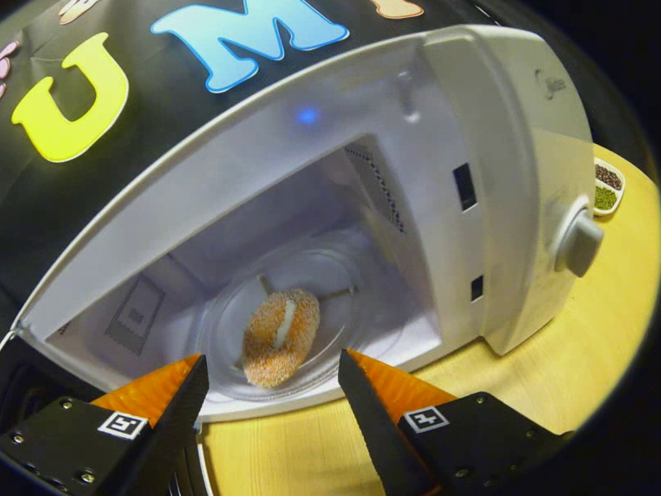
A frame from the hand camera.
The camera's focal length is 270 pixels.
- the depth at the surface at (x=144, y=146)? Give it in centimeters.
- Close to 36.2 centimeters.
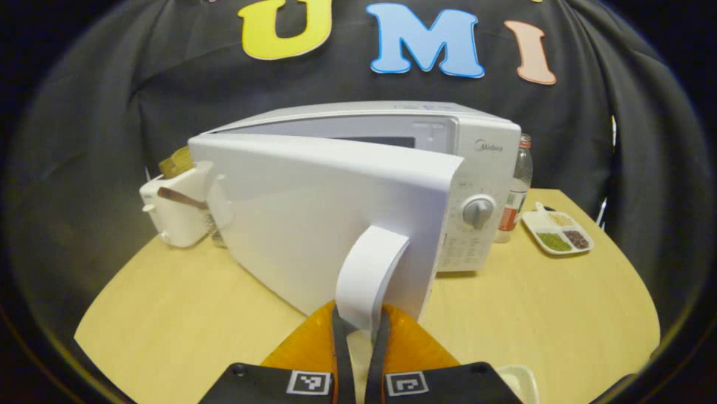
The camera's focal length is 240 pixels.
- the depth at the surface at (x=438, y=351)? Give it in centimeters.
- Close to 8.1 centimeters.
